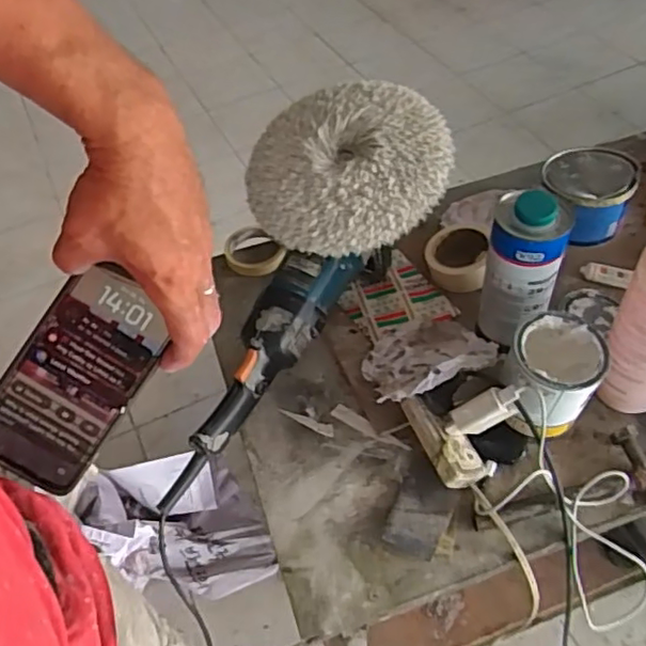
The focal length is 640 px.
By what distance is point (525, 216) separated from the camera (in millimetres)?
722

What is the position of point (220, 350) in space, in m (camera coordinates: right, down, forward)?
(-0.146, 0.039, 0.918)

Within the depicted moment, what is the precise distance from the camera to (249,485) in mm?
1498

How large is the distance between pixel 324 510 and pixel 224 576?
0.718 metres

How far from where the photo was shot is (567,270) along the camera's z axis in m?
0.946

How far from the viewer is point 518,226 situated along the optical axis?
71.7 centimetres

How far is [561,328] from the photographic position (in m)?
0.743

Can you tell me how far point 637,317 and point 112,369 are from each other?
1.785 ft

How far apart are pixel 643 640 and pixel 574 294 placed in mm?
791

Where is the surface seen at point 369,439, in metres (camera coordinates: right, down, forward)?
(0.058, 0.145, 0.803)

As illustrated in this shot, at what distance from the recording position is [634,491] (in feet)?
2.425

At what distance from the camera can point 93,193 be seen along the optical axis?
36.2 cm

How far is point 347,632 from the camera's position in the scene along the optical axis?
695mm

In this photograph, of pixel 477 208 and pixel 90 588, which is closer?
pixel 90 588

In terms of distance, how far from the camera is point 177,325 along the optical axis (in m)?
0.413

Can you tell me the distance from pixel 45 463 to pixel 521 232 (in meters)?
0.531

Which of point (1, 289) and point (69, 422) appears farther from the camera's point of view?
point (1, 289)

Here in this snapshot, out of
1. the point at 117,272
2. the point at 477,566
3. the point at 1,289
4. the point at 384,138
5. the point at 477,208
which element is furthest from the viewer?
the point at 1,289

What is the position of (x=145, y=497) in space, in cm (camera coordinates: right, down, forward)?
(-37.6, 36.9, 136.6)

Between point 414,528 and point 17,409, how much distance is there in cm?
44.5

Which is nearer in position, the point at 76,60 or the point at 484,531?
the point at 76,60

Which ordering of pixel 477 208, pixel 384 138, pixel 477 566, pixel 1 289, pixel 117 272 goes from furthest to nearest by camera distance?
pixel 1 289 → pixel 477 208 → pixel 384 138 → pixel 477 566 → pixel 117 272

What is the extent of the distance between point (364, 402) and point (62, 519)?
45.9 centimetres
